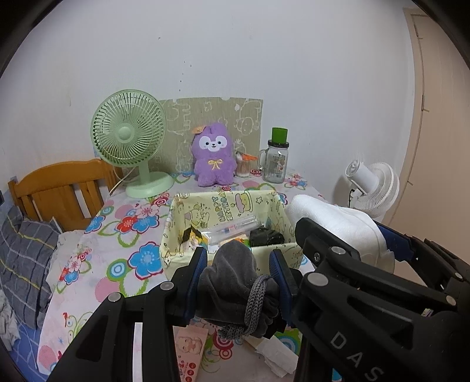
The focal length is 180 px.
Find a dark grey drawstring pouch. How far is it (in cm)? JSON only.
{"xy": [238, 300], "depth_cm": 7.9}
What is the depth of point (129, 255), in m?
0.309
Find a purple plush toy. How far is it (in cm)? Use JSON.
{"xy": [216, 164], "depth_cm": 54.9}
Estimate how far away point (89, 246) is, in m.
0.309
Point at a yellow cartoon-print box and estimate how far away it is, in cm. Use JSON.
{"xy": [199, 210], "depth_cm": 34.0}
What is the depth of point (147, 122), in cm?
37.2
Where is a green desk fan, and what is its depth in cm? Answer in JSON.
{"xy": [128, 130], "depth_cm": 35.3}
